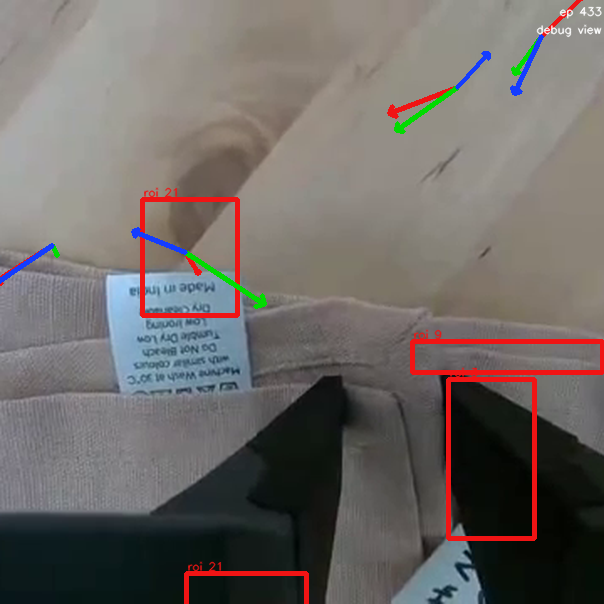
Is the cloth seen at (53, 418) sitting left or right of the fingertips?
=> left
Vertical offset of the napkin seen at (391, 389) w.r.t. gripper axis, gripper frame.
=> up by 0.2 centimeters
